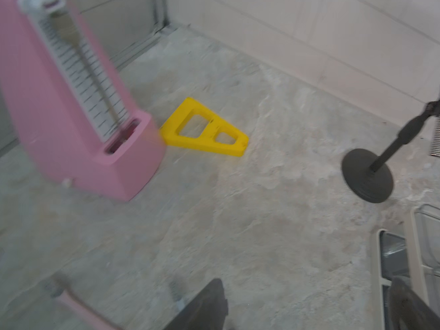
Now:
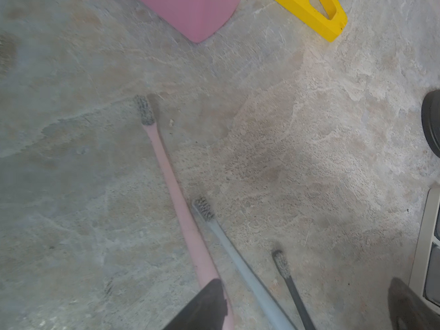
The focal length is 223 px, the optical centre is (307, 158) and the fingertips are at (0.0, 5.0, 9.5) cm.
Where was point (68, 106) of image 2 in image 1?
[28, 281]
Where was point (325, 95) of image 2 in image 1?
[242, 195]
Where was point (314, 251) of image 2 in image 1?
out of view
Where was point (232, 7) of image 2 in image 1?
[155, 167]
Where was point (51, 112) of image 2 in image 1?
[16, 289]
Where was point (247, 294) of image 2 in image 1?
out of view
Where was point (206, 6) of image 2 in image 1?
[124, 178]
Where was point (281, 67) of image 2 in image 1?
[199, 190]
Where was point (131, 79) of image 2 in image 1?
[78, 244]
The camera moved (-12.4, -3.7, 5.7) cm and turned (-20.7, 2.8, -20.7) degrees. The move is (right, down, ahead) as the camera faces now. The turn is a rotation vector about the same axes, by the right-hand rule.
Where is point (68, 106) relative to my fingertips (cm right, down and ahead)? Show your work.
Match in image 1: (28, 281)
Lens distortion: small
Corrected for the turn = (28, 281) rotated by (20.7, -2.8, 20.7) degrees = (1, 91)
Shift in x = 1 - 68 = -67 px
Pixels from centre = 1 - 307 = -306 px
Depth = (focal length × move right - pixels from centre × move ahead) / shift = (223 × (-12.4) - (-306) × 5.7) / (-67) = (-2765.2 - (-1744.2)) / (-67) = -1021 / (-67) = 15.2 cm
Right of the camera ≈ -16.3 cm
Down from the camera ≈ -3.4 cm
Offset = (right, down, depth) - fingertips = (-16.3, -3.4, 15.2) - (0.0, 5.0, 9.5) = (-16.3, -8.4, 5.7) cm
Would the fingertips close on that exact spot? no
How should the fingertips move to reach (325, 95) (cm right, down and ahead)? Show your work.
Match in image 1: (242, 195)
Lens distortion: small
Corrected for the turn = (242, 195) rotated by (20.7, -2.8, 20.7) degrees = (234, 86)
Shift in x = 234 - 325 = -91 px
Pixels from centre = 234 - 307 = -73 px
Depth = (focal length × move right - pixels from centre × move ahead) / shift = (223 × (-12.4) - (-73) × 5.7) / (-91) = (-2765.2 - (-416.1)) / (-91) = -2349.1 / (-91) = 25.8 cm
Right of the camera ≈ 2.1 cm
Down from the camera ≈ -6.9 cm
Offset = (right, down, depth) - fingertips = (2.1, -6.9, 25.8) - (0.0, 5.0, 9.5) = (2.1, -11.9, 16.3) cm
Would the fingertips close on that exact spot? no
